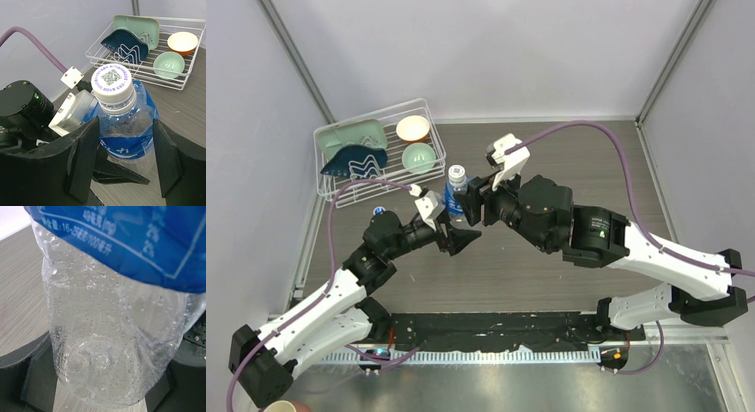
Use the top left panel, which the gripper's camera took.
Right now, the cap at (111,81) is 1.9 in from the gripper tips.
